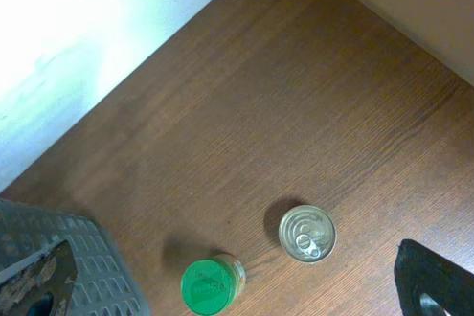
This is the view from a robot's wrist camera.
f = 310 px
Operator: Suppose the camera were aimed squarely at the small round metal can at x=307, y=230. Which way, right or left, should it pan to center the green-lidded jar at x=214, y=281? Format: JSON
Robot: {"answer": "left"}
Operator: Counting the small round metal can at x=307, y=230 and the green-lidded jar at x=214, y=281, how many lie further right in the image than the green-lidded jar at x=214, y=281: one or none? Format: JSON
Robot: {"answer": "one"}
